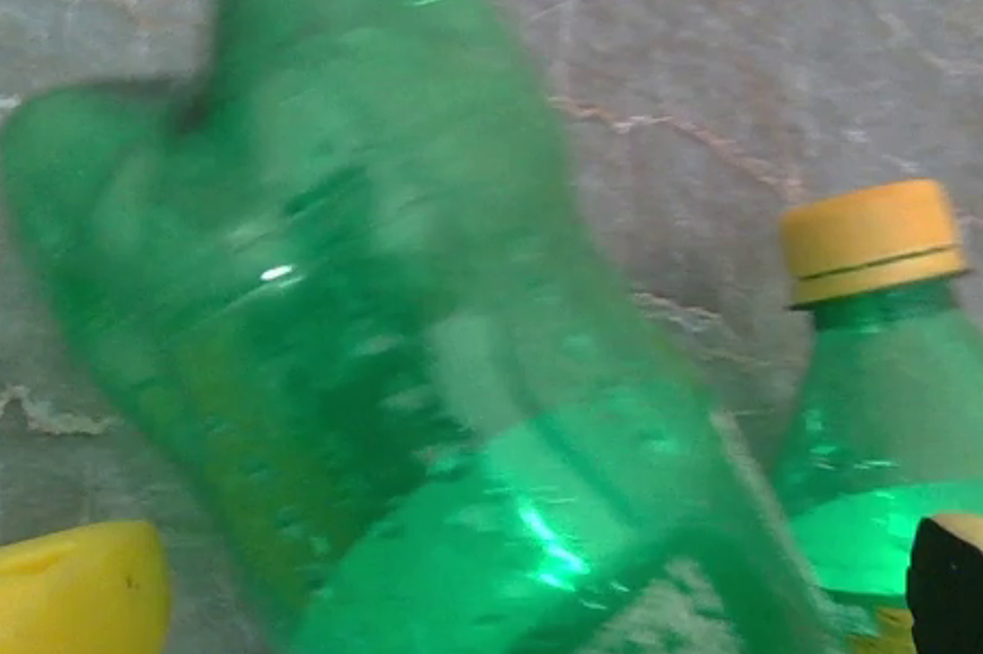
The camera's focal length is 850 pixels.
Would `dist(the green bottle @ <426, 419>) < dist(the yellow cap @ <876, 240>)` evaluate to true, with dist measured from the camera?
yes
If a vertical crop line were drawn between the yellow cap @ <876, 240> and the green bottle @ <426, 419>, which side, right or left, should you keep to retain the green bottle @ <426, 419>?
left
Making a collage where they overlap and the real depth order is kept, which of the green bottle @ <426, 419> or the yellow cap @ <876, 240> goes in front?
the green bottle
Suppose a fan blew on the yellow cap @ <876, 240> from the side that faces the centre of the picture. Which way would it get pushed, right or left?
right
